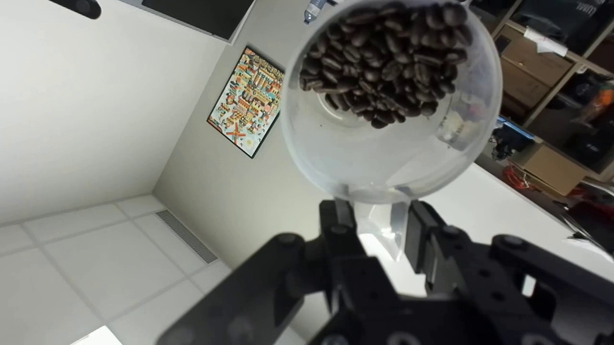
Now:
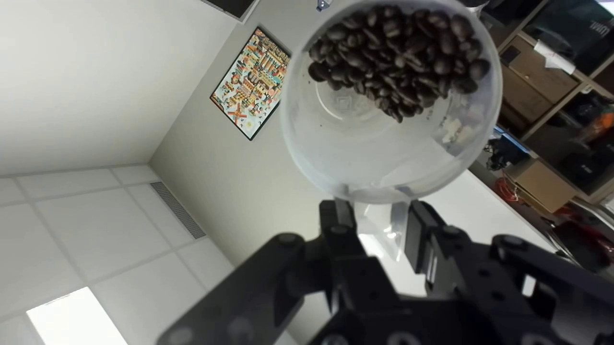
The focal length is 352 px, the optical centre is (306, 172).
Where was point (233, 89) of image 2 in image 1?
[229, 109]
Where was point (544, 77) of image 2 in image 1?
[538, 62]
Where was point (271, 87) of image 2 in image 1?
[267, 103]
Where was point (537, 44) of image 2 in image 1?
[526, 30]
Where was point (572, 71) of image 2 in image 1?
[564, 53]
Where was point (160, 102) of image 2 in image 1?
[158, 131]
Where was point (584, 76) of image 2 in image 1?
[577, 57]
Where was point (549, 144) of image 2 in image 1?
[551, 127]
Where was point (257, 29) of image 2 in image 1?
[246, 49]
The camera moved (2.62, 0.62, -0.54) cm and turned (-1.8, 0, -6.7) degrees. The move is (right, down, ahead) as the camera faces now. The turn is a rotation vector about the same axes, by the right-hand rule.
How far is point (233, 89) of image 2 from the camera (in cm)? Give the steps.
In image 1: (229, 109)
Lens distortion: small
Corrected for the turn = (229, 109) rotated by (1.8, 0, 6.7) degrees = (237, 89)
Shift in x = 237 - 233 = 4 px, too small to triangulate
Estimated depth ~ 251.4 cm
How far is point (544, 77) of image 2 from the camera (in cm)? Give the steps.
In image 1: (538, 62)
Lens distortion: small
Corrected for the turn = (538, 62) rotated by (1.8, 0, 6.7) degrees = (552, 78)
Shift in x = 552 - 544 = 8 px, too small to triangulate
Estimated depth ~ 141.7 cm
